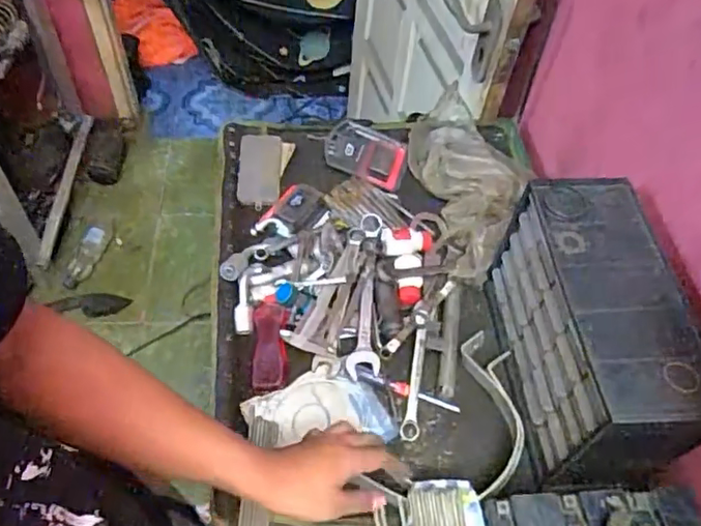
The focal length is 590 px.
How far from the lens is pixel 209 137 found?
2.140 metres

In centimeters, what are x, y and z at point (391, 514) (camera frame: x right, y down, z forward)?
(4.6, 28.4, 67.4)

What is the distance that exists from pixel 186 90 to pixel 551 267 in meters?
1.974

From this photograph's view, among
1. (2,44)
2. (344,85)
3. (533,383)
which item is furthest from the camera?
(344,85)

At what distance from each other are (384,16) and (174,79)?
3.699 ft

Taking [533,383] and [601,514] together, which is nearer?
[601,514]

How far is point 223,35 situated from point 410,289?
160.9cm

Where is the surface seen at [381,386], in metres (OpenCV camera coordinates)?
(0.039, 0.158, 0.763)

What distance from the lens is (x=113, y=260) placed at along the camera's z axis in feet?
5.673

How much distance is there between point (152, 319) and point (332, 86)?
1.034 meters

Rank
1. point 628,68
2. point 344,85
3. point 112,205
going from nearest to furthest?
point 628,68 < point 112,205 < point 344,85

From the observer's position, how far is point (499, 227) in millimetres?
859

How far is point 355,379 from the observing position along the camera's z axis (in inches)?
30.16

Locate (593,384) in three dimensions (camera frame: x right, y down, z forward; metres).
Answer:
(0.235, 0.118, 0.592)

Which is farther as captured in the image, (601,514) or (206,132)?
(206,132)

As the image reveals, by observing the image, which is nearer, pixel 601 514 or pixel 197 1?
pixel 601 514

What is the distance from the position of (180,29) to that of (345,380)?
188.9cm

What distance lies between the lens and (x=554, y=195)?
69.1cm

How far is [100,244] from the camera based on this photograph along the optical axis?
1.729m

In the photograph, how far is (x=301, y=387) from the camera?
759 millimetres

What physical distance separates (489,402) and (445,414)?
0.056 m

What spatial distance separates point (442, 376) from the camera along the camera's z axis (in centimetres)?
77.3

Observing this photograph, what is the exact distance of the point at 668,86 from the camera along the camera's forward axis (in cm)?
73.7
